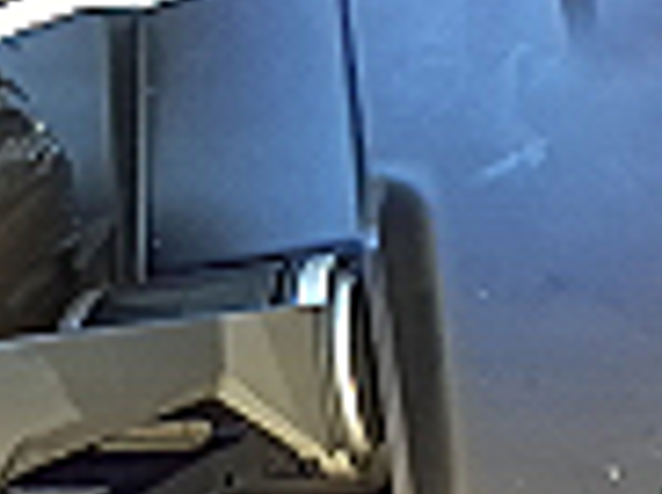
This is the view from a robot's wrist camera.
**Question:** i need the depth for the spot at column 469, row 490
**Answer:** 36.4 centimetres.

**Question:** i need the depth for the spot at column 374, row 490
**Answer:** 36.4 centimetres.

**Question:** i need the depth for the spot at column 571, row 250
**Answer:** 37.7 centimetres.

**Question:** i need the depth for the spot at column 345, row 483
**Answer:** 36.2 centimetres.

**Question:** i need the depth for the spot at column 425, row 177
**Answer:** 40.2 centimetres.

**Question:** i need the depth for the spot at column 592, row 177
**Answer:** 38.3 centimetres.

